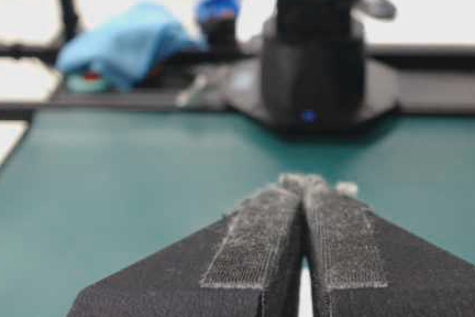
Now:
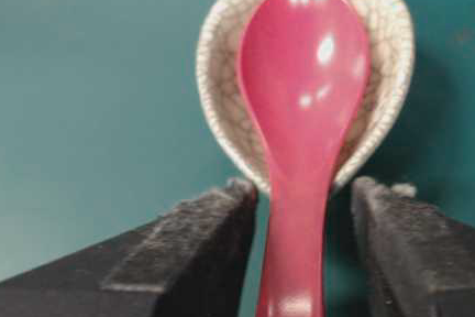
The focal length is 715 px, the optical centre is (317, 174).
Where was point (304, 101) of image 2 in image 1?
out of view
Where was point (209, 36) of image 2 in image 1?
out of view
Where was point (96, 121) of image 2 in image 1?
out of view
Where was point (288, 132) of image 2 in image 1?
out of view
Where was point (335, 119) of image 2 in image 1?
out of view
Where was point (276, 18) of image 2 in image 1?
out of view
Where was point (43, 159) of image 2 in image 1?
out of view
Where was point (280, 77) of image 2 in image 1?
out of view
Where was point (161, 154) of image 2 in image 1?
out of view
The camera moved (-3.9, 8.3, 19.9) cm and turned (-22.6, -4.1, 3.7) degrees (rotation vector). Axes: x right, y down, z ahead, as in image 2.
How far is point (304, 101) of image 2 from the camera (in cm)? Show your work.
In image 1: out of view, so can't triangulate
Estimated depth ≈ 19.8 cm
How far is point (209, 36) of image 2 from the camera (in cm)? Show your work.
In image 1: out of view, so can't triangulate
Estimated depth ≈ 20.5 cm
